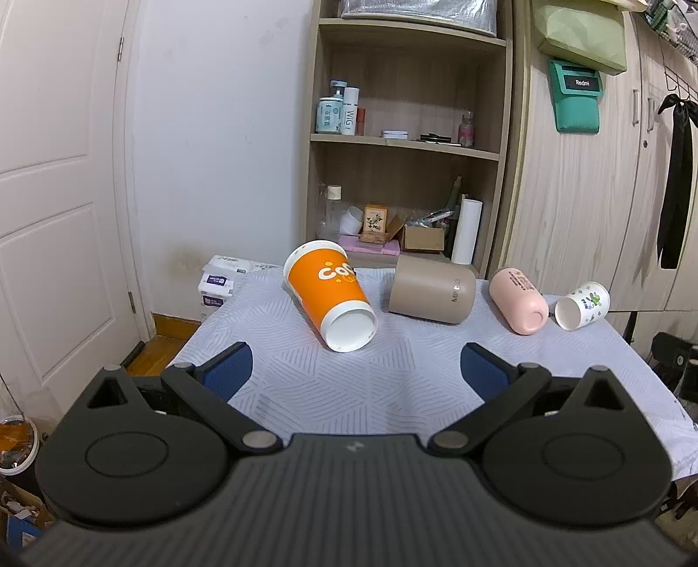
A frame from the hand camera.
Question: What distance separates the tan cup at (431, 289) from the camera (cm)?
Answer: around 39.2 cm

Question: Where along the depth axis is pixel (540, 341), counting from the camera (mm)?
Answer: around 381 mm

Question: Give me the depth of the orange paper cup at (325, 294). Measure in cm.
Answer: around 35.2 cm

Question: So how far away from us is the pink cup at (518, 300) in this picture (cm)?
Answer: around 39.3 cm

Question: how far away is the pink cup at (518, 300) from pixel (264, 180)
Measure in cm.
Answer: around 98.7 cm

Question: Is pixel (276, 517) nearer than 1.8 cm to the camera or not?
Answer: no

